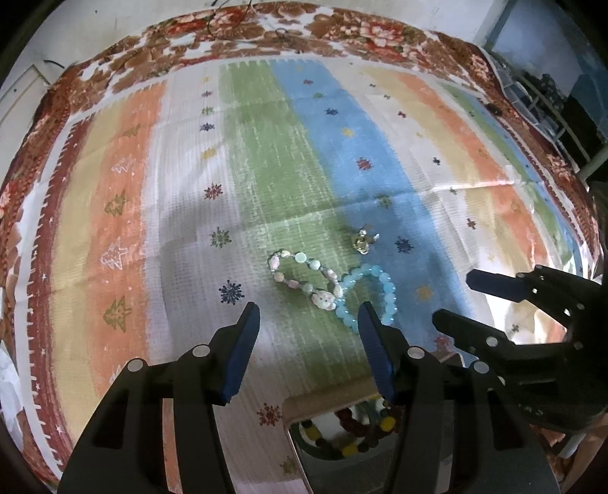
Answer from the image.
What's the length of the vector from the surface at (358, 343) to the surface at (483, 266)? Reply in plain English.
Around 20.6 cm.
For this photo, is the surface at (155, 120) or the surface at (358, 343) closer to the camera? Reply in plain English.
The closer one is the surface at (358, 343).
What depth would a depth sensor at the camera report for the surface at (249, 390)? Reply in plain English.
The surface at (249, 390) sits about 17.2 cm away.
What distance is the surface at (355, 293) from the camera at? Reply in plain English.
The camera is 21.8 cm from the surface at (355, 293).
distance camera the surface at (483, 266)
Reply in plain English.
That's 25.1 cm.
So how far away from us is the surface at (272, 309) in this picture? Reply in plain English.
Its depth is about 20.4 cm.
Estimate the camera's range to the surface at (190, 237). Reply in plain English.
21.5 cm, roughly.
